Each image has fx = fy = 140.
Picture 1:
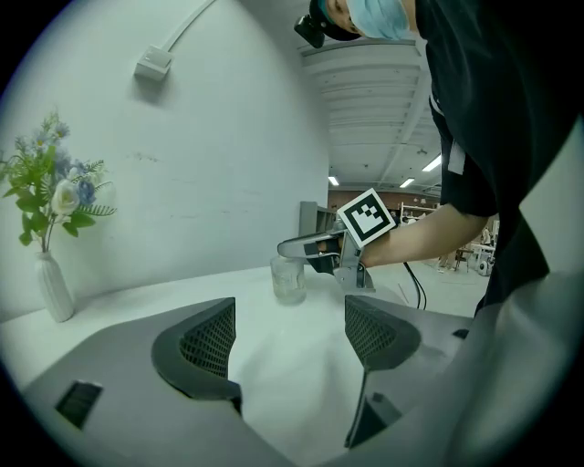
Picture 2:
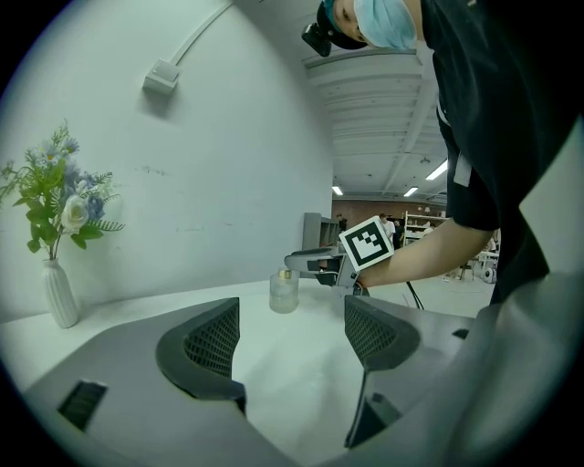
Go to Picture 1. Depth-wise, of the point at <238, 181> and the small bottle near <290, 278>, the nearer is the small bottle near <290, 278>.
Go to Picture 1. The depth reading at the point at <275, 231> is 84.3 centimeters.
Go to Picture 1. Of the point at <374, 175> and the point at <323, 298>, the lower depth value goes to the point at <323, 298>.
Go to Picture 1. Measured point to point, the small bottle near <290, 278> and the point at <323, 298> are 12.2 centimeters apart.
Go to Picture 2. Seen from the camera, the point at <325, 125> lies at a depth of 164.9 centimeters.
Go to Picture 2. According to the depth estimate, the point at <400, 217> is 423.5 centimeters from the camera.
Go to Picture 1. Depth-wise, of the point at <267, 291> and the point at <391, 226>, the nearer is the point at <391, 226>.
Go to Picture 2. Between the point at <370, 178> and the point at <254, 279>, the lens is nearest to the point at <254, 279>.
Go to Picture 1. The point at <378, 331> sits 5.2 centimeters from the camera.
